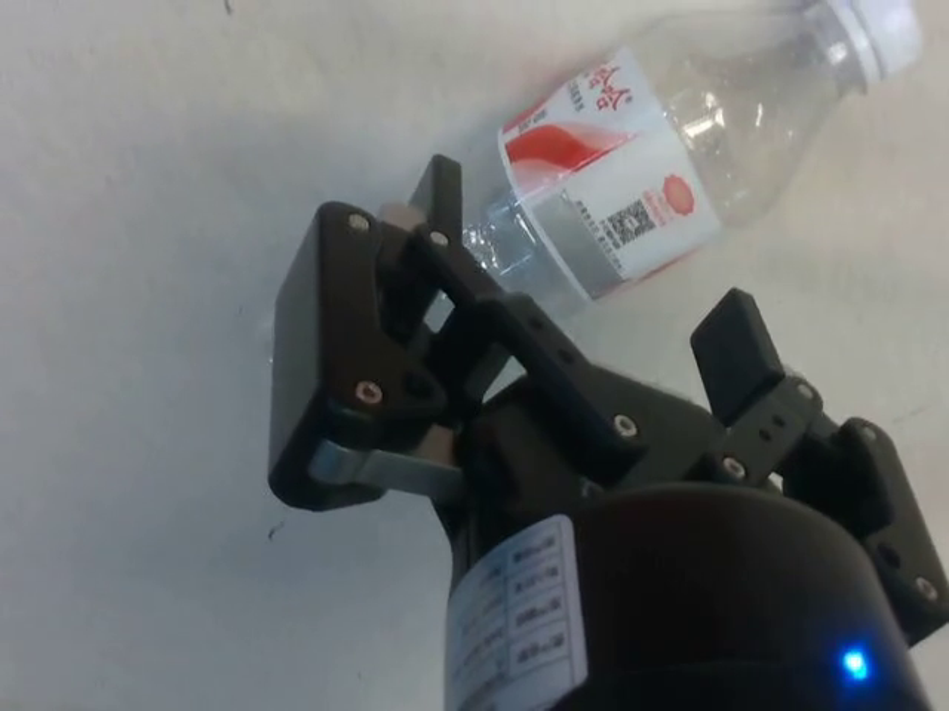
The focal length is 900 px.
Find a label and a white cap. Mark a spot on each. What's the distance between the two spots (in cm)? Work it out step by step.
Label: pixel (601, 171), depth ≈ 26.6 cm
White cap: pixel (884, 30), depth ≈ 25.8 cm
Difference across the image ≈ 8.8 cm
Depth difference = 26.6 - 25.8 = 0.8 cm
Distance = √(difference across the image² + depth difference²) = √(8.8² + 0.8²) = 8.8 cm
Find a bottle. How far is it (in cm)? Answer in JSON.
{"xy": [660, 151], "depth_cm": 26.1}
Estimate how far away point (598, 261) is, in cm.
28.2
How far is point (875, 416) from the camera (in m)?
0.408
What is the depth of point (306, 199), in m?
0.335
